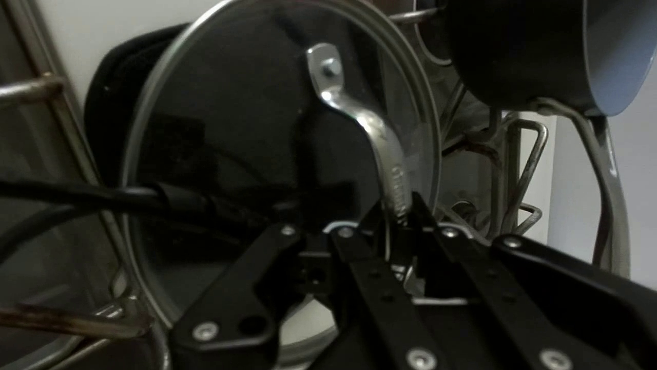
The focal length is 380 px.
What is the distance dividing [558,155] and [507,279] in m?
0.46

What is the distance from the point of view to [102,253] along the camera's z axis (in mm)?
170

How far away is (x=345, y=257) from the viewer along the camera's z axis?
113 millimetres

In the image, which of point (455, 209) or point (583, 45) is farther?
point (455, 209)

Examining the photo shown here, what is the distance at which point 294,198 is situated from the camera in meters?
0.19

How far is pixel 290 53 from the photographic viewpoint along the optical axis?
16.5 centimetres

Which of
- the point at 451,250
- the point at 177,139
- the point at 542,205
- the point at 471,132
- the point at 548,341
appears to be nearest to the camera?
the point at 548,341

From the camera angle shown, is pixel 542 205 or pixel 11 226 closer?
pixel 11 226

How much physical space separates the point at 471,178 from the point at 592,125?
0.14 m

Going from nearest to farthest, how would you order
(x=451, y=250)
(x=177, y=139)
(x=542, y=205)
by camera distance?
(x=451, y=250) → (x=177, y=139) → (x=542, y=205)

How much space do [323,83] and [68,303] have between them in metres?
0.15

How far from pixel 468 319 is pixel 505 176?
330 millimetres

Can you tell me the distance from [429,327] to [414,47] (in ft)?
0.71

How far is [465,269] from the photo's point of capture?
103 mm

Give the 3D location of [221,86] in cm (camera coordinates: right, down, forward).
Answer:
(-4.5, -4.1, 15.5)

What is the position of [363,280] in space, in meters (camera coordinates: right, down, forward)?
(0.009, 0.025, 0.100)

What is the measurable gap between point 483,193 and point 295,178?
0.828ft

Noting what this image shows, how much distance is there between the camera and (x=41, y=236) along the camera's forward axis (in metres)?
0.15

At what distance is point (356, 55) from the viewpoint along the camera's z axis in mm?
178

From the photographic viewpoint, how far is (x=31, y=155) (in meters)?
0.15

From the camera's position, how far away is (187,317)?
0.09 m

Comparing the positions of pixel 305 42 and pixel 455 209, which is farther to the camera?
pixel 455 209

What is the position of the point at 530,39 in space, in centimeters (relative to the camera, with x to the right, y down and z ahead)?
(10.1, -7.4, 18.9)
